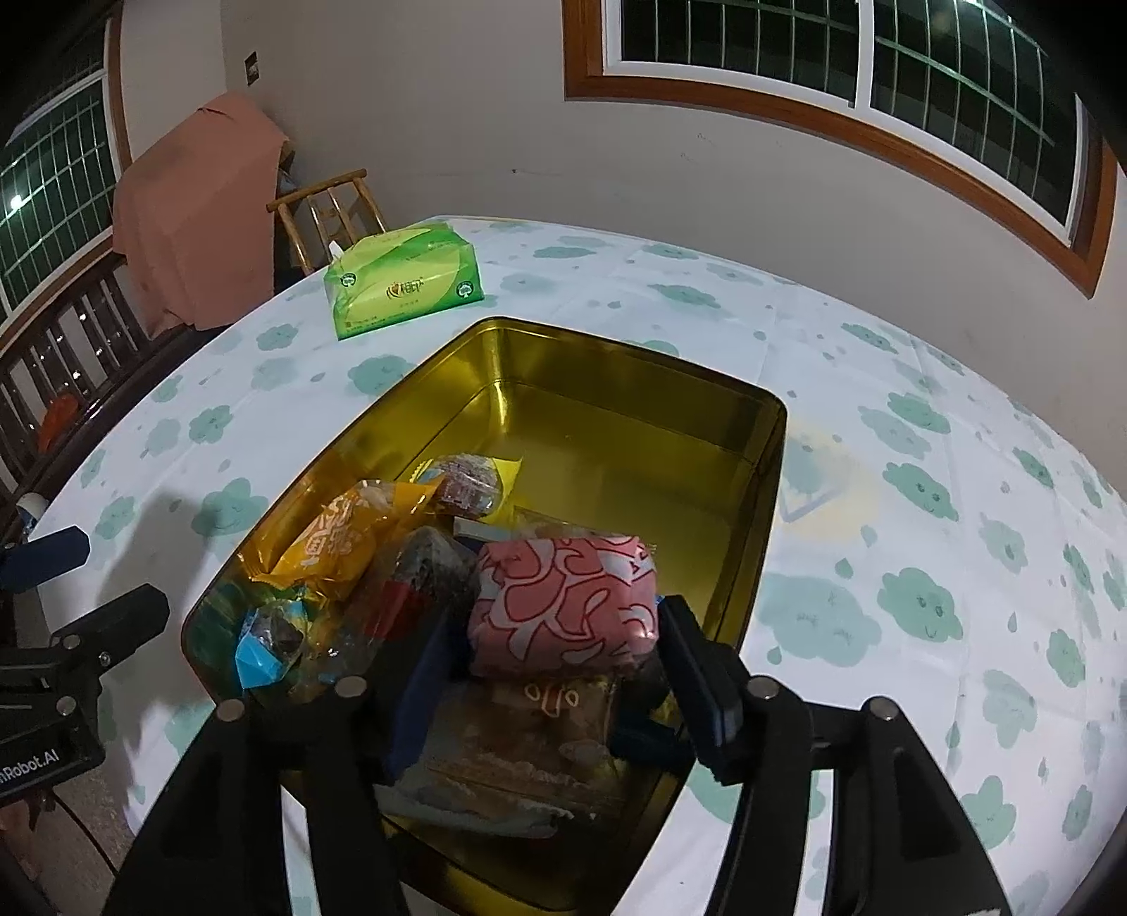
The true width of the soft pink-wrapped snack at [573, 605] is 45 millimeters.
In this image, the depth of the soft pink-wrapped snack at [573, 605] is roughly 101 millimeters.
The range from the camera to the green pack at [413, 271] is 314 millimeters.
